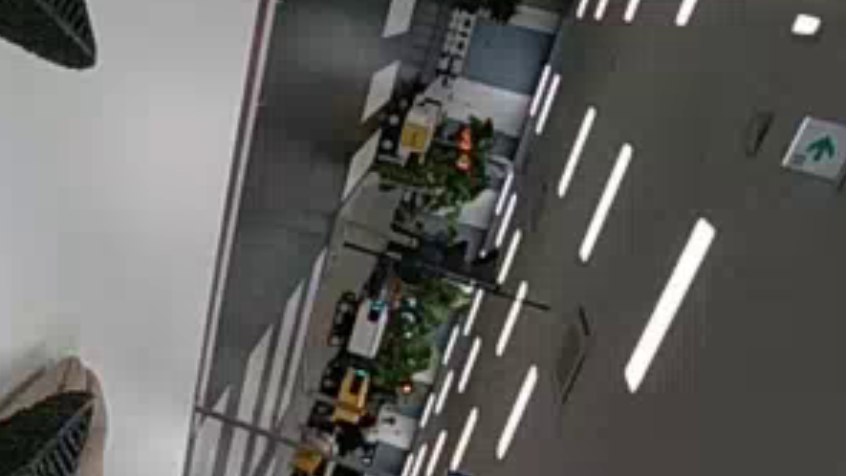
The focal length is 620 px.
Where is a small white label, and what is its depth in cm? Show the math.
Location: (824, 144)
Edge pixels: (814, 172), (828, 122)
Apparent size = √((828 − 814)² + (172 − 122)²) = 52 px
Real size ≈ 21.6 cm
Depth = focal length × real size / apparent size = 620 × 21.6 / 52 = 257.5 cm
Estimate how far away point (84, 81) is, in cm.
34.1
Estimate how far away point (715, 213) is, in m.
3.873
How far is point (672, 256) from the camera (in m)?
4.289
